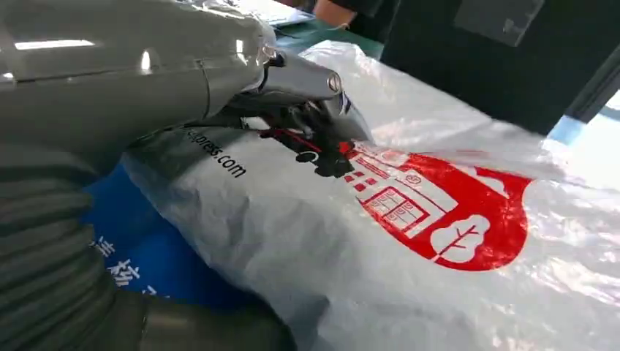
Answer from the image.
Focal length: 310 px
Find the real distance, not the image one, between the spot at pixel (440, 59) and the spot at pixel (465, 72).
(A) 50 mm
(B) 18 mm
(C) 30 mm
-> (B)
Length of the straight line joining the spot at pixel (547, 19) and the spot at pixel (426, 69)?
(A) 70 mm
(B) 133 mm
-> (A)
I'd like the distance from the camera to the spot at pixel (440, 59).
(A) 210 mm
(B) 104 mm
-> (A)
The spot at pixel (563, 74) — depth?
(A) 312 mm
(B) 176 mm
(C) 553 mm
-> (B)
